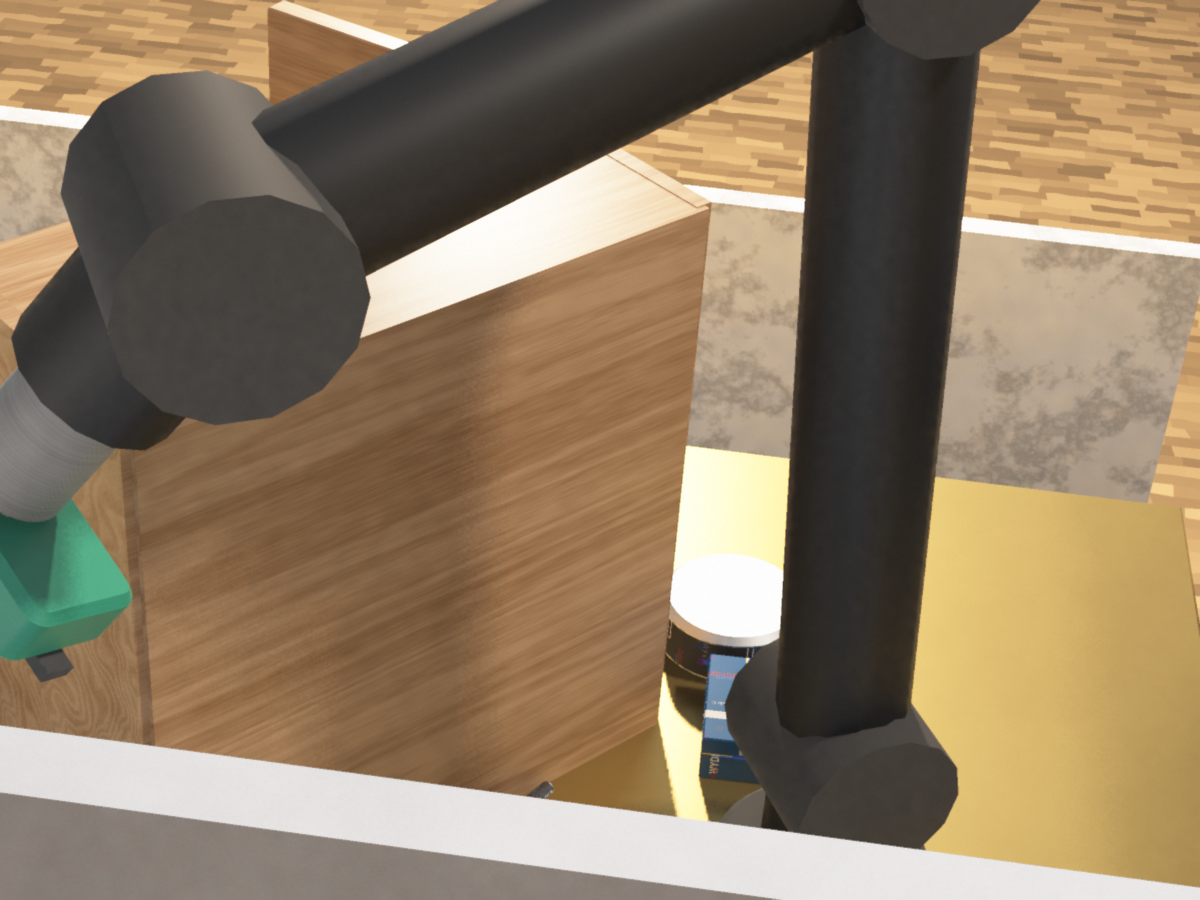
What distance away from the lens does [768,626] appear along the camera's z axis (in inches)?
49.71

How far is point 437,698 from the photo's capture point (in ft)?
3.59

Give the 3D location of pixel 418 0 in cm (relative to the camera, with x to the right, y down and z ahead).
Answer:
(-34.3, -84.9, 418.0)

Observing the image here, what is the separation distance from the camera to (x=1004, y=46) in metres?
4.17

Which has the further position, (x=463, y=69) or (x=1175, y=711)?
(x=1175, y=711)

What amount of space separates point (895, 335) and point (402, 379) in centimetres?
21.9

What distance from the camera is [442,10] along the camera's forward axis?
4149 mm

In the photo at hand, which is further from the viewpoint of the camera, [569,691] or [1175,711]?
[1175,711]

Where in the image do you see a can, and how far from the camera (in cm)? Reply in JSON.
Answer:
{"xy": [722, 609], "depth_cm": 127.3}

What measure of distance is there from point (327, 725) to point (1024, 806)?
398 mm

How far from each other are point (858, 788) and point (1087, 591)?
38.9 centimetres

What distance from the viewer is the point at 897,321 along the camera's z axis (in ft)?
2.94

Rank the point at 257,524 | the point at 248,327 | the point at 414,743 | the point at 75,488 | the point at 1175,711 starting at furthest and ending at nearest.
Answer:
the point at 1175,711 > the point at 414,743 > the point at 257,524 > the point at 75,488 > the point at 248,327

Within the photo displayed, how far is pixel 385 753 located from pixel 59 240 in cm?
29.5

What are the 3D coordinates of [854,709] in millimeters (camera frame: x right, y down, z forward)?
(117, 120, 1020)

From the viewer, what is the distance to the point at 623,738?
1225 mm

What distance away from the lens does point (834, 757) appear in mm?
1023

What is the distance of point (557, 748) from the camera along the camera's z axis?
1186 mm
